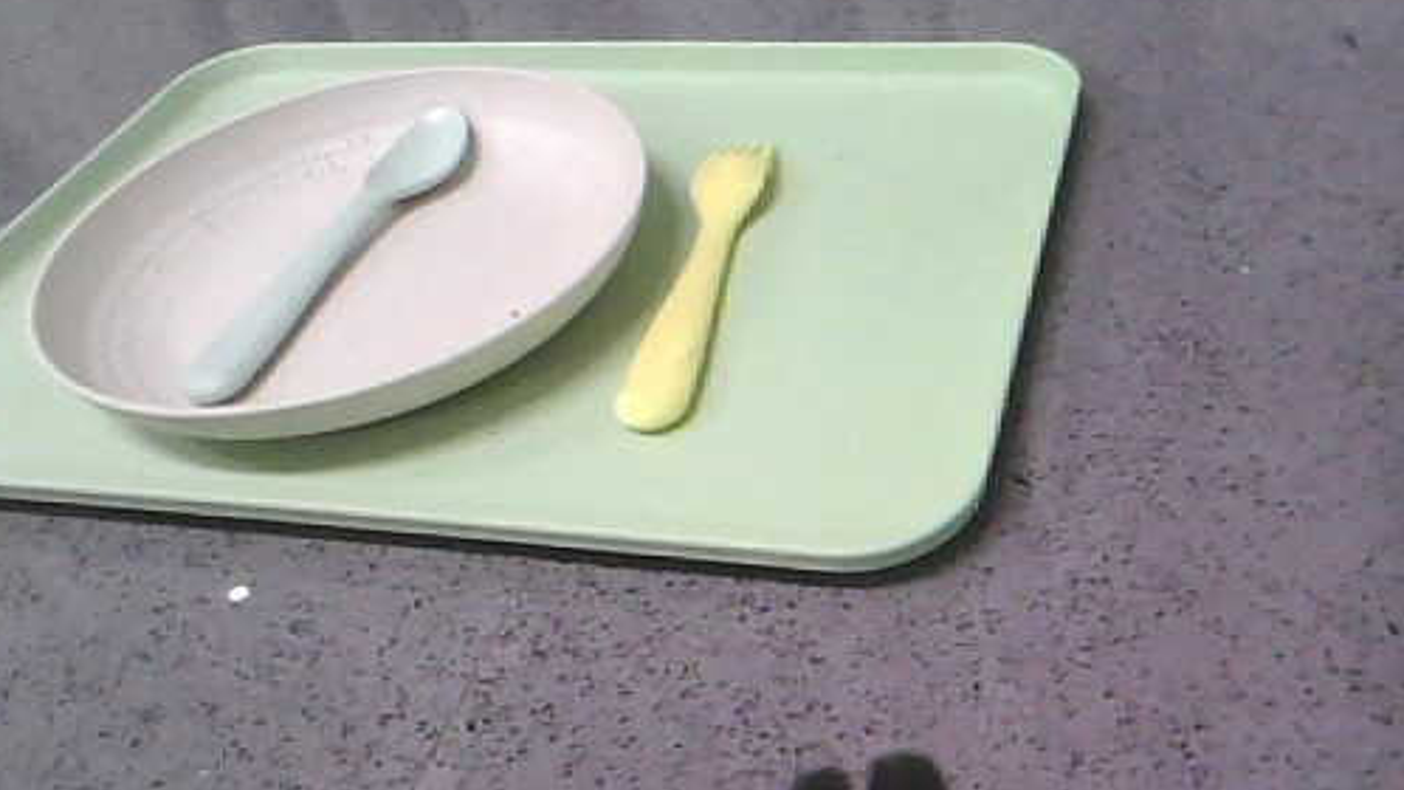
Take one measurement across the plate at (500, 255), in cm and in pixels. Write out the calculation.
Actual span ≈ 19.2 cm
Edges: (42, 358), (644, 157)
Span in the image = √((644 − 42)² + (358 − 157)²) = 635 px
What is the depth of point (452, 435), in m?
0.41
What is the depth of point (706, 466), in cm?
38.5
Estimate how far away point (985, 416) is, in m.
0.38
